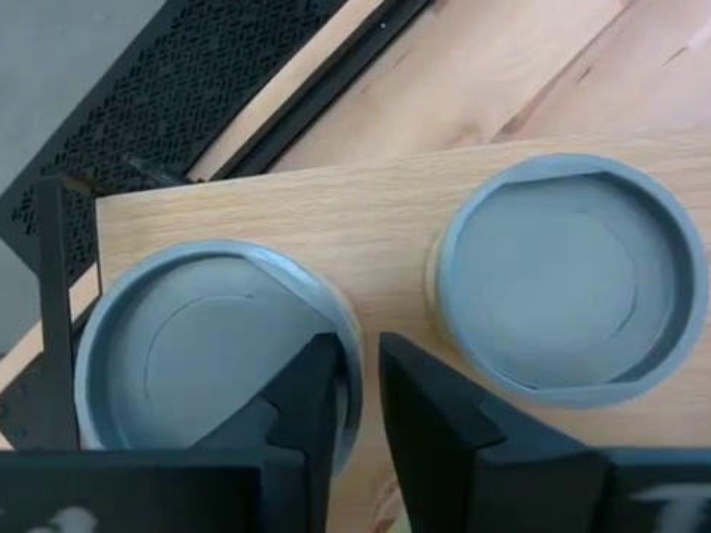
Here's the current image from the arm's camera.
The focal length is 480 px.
Q: What's the distance between the gripper's fingertips and the grey lid at (572, 268) in meters? Reply in plain English.
A: Something like 0.062 metres.
